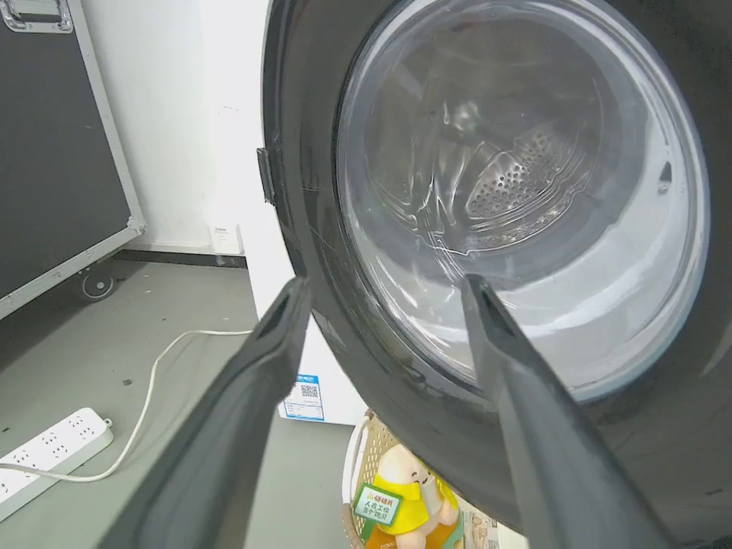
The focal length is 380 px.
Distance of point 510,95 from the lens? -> Depth: 38.0 cm.
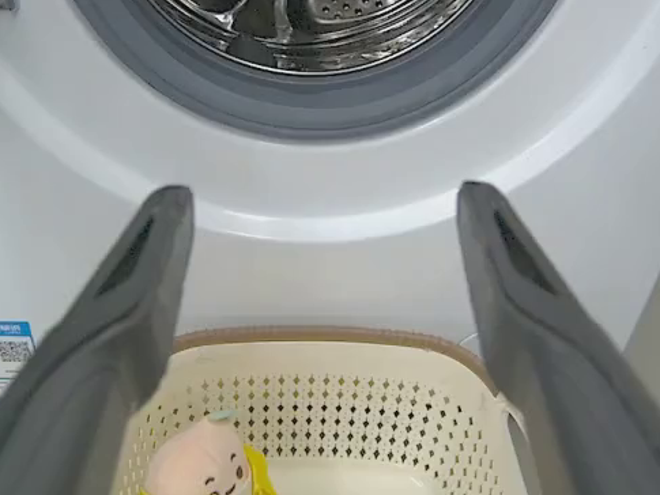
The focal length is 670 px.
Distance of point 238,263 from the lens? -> Depth: 52.5 cm.
